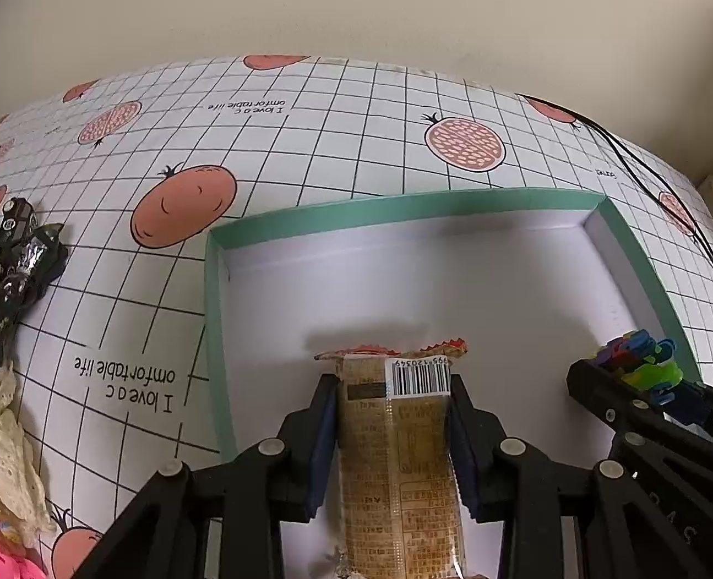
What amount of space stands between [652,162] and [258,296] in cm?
44.4

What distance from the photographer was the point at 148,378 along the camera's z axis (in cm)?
12.9

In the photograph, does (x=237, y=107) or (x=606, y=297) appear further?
(x=237, y=107)

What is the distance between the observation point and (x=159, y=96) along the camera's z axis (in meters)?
0.246

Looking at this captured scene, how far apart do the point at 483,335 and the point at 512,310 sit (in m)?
0.023

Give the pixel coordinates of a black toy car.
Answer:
[20, 250]

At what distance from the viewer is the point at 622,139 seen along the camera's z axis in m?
0.276

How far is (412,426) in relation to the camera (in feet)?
0.328

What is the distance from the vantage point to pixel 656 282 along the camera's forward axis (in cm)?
13.9

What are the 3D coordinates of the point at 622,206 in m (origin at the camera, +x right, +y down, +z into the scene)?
(0.222, -0.073, 0.214)

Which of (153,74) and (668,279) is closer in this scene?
(668,279)

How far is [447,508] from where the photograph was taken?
0.290ft

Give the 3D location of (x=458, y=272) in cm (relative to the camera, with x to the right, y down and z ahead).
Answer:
(5.0, -0.8, 16.2)

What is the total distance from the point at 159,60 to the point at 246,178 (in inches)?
11.04

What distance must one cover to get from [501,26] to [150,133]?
34.5 cm

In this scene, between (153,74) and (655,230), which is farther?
(153,74)

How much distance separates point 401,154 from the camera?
0.686 ft

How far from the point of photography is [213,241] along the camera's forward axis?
131 mm

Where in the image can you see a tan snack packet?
(400,470)
